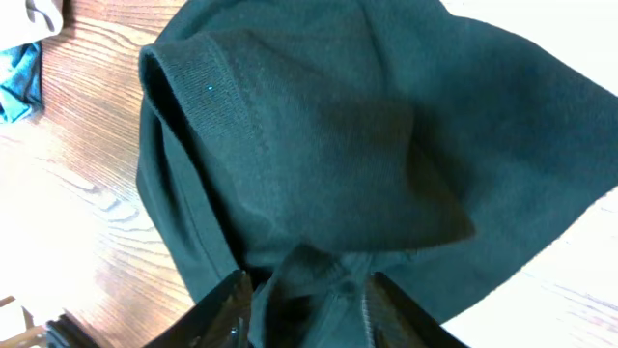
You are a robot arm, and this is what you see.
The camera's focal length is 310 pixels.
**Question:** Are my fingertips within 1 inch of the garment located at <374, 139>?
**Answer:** No.

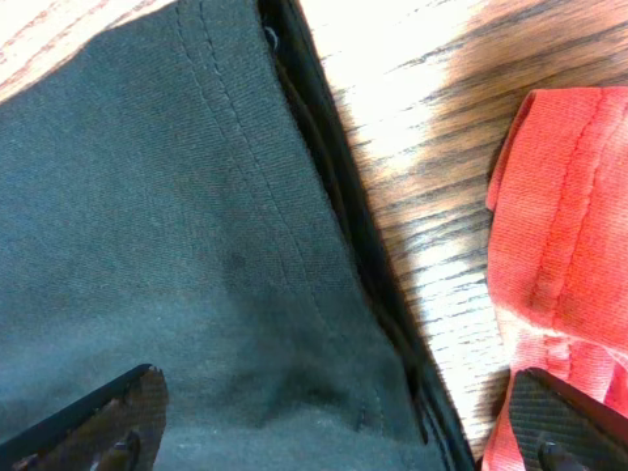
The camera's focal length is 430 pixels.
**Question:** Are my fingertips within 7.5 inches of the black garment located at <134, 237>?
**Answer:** Yes.

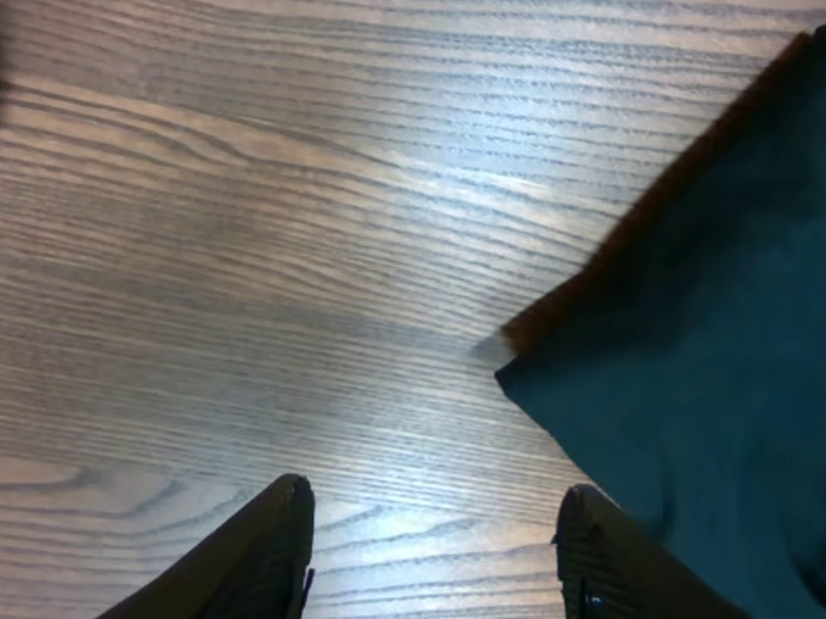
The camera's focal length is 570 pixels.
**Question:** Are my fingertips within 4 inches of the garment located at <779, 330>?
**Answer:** No.

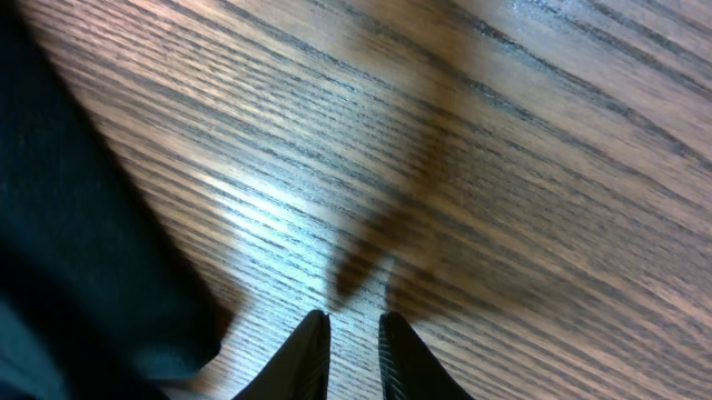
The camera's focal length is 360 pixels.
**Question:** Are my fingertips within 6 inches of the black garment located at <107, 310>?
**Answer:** Yes.

